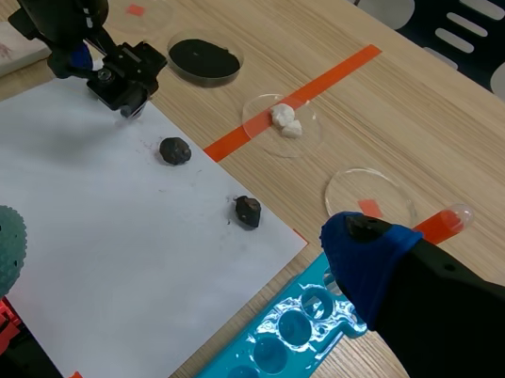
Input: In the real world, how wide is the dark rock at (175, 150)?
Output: I'd say 2.9 centimetres.
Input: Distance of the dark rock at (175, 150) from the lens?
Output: Roughly 33.9 centimetres from the viewpoint.
